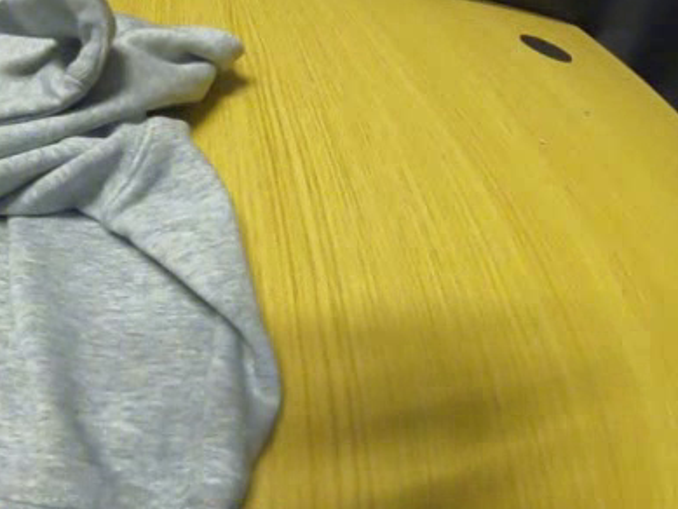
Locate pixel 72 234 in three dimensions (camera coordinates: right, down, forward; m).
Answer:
(-0.101, -0.010, 0.196)

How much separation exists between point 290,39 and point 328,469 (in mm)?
337

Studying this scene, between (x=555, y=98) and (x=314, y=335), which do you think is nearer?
(x=314, y=335)

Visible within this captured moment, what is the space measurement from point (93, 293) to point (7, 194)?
0.206 ft

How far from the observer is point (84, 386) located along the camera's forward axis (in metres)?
0.153

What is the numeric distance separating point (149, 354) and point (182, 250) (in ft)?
0.158

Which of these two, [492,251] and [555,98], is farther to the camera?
[555,98]

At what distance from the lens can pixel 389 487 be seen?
0.163m

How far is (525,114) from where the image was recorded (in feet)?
1.236

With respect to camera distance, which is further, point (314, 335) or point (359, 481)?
point (314, 335)

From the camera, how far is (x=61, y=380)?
0.149m

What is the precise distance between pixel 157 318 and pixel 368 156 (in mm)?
157

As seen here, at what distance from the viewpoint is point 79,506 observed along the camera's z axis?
0.402ft

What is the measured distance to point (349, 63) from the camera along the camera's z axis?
0.371 metres

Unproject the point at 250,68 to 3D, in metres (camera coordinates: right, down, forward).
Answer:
(-0.048, -0.134, 0.339)

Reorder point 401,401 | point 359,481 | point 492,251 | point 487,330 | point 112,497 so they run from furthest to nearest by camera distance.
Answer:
point 492,251, point 487,330, point 401,401, point 359,481, point 112,497

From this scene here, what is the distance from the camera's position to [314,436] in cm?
17.0

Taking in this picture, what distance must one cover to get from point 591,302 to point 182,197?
0.195 metres

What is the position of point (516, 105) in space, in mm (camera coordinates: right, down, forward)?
(138, -120, 384)

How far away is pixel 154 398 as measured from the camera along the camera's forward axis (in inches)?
6.20

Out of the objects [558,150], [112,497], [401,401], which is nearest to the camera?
[112,497]

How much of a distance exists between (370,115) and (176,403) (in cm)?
22.7

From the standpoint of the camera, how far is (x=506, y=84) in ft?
1.341
